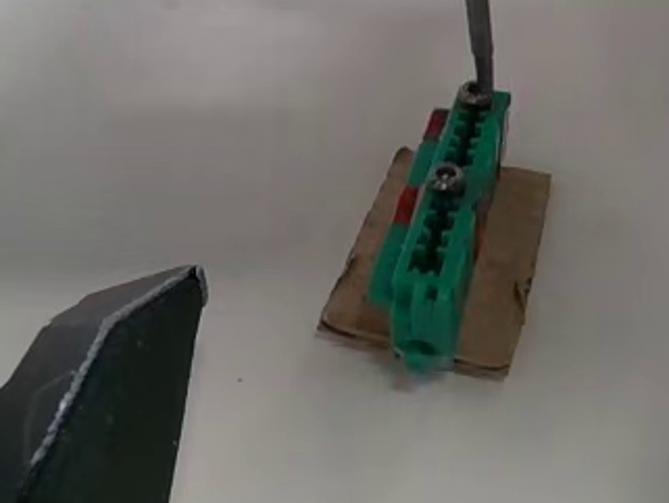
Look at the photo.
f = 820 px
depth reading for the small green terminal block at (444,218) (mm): 107
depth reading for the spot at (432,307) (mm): 98
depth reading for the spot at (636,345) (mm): 111
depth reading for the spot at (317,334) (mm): 118
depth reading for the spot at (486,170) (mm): 111
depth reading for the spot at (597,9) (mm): 164
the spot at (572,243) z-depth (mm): 124
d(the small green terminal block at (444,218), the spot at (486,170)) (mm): 10
